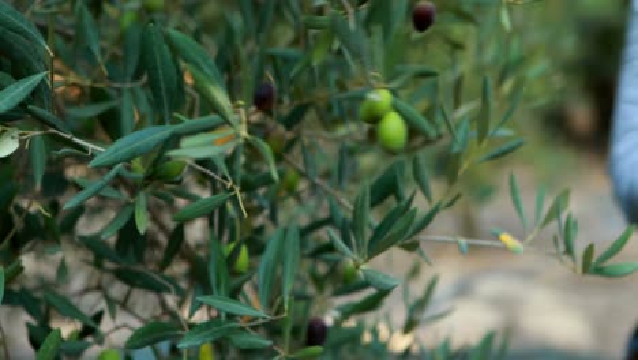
Length of the olive cluster in centimeters? Reply in plain English.
In the real world, the longest dimension of the olive cluster is about 3.2cm.
Before I do anything, I need to know how wide the small unripe olive near (391, 132) is. (in centimeters) Reply in plain English.
The width of the small unripe olive near (391, 132) is 1.5cm.
Estimate the narrow green leaf near (160, 71)'s real width, not how big it looks in the image. (in centimeters) Reply in plain English.
To fit around the narrow green leaf near (160, 71), the fingers should spread 1.3cm.
How long would a straight line from the small unripe olive near (391, 132) to the narrow green leaf near (160, 71) be in centimeters? Reply in plain English.
The straight-line distance between the small unripe olive near (391, 132) and the narrow green leaf near (160, 71) is 11.8cm.
